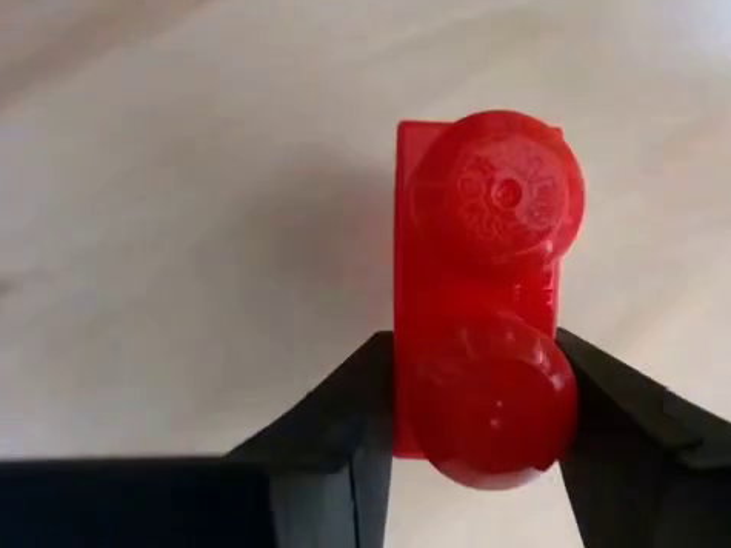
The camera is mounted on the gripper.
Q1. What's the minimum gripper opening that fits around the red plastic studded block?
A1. The width across the red plastic studded block works out to 0.027 m.

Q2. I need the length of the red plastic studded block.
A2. Measured end to end, the red plastic studded block is approximately 0.058 m.

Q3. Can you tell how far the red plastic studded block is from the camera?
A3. The depth of the red plastic studded block is 0.076 m.

